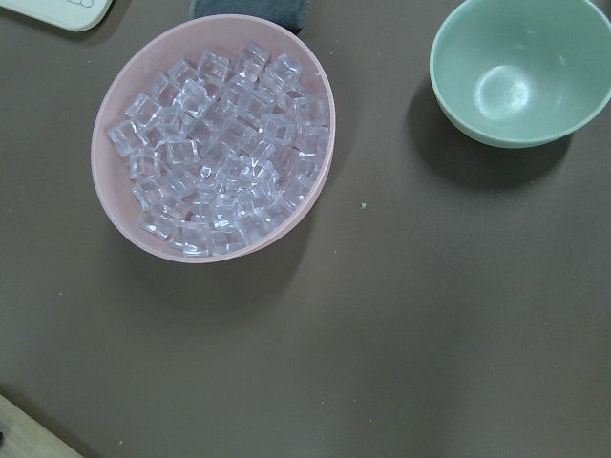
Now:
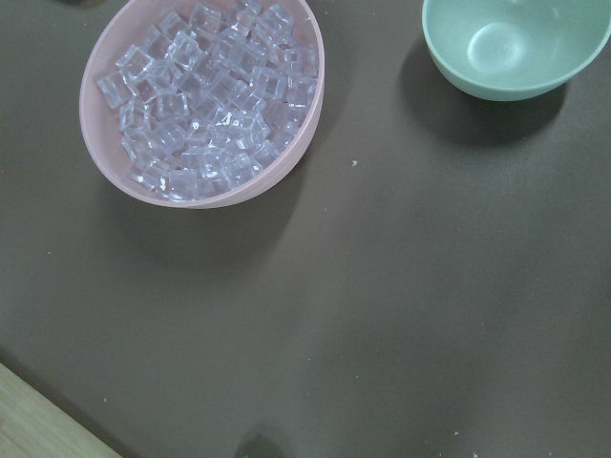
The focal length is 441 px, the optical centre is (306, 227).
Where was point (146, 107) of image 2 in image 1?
[156, 153]
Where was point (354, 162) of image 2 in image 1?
[363, 205]
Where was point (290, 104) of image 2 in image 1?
[300, 152]
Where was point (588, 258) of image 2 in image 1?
[596, 302]
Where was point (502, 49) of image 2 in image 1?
[508, 92]
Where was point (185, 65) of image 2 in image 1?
[194, 112]
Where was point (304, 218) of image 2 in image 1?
[314, 260]
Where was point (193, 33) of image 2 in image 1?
[200, 80]
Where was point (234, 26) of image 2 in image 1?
[242, 73]
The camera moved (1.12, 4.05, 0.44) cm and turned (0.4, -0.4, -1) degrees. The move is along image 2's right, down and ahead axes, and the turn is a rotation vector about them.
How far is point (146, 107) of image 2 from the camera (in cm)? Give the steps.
Same point in image 1: (156, 153)
Lens distortion: small
Corrected for the turn = (156, 153) rotated by (-0.4, 0.4, 1) degrees = (161, 154)
Shift in y = 154 - 107 = 47 px
Pixels from centre = 154 - 227 = -73 px
Depth = (focal length × move down - pixels from centre × move ahead) / shift = (441 × 4.05 - (-73) × 0.44) / 47 = (1786.05 - (-32.12)) / 47 = 1818.17 / 47 = 38.7 cm
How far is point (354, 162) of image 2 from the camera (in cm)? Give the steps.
Same point in image 1: (363, 205)
Lens distortion: small
Corrected for the turn = (363, 205) rotated by (-0.4, 0.4, 1) degrees = (366, 209)
Shift in y = 209 - 162 = 47 px
Pixels from centre = 209 - 227 = -18 px
Depth = (focal length × move down - pixels from centre × move ahead) / shift = (441 × 4.05 - (-18) × 0.44) / 47 = (1786.05 - (-7.92)) / 47 = 1793.97 / 47 = 38.2 cm
